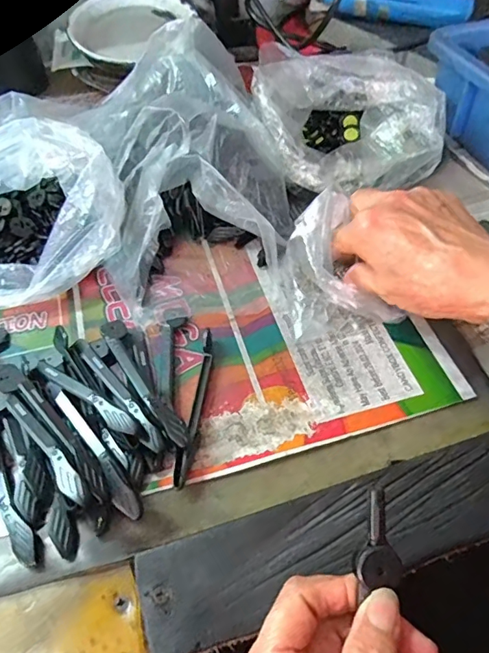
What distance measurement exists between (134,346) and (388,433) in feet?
0.569

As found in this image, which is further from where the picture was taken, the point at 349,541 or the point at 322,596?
the point at 349,541

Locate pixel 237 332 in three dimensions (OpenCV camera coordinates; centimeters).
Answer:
(-0.5, 0.4, 34.3)

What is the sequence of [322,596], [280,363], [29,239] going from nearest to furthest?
[322,596]
[280,363]
[29,239]

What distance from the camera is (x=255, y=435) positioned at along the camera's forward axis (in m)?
0.295

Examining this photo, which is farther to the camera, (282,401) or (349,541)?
(282,401)

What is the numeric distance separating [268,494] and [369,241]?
15.8cm

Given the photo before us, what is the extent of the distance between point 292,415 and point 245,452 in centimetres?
3.8

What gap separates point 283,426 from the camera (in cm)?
29.8

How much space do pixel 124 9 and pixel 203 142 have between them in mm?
323

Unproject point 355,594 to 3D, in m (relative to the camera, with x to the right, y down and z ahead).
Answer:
(0.050, 0.120, 0.221)

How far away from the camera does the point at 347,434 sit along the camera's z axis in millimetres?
296

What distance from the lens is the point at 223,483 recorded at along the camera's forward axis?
0.278 metres

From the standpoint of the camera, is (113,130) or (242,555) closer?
(242,555)

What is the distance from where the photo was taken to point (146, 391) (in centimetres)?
29.5

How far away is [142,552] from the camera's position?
25.1 centimetres

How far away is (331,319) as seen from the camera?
0.348 meters

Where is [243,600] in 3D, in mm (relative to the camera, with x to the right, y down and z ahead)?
(0, 133, 239)

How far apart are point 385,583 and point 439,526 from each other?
0.061 meters

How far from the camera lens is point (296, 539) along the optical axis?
0.254m

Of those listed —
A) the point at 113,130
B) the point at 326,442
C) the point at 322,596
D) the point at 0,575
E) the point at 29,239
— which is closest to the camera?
the point at 322,596

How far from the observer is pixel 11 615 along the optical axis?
238 millimetres

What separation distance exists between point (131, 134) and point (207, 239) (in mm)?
99
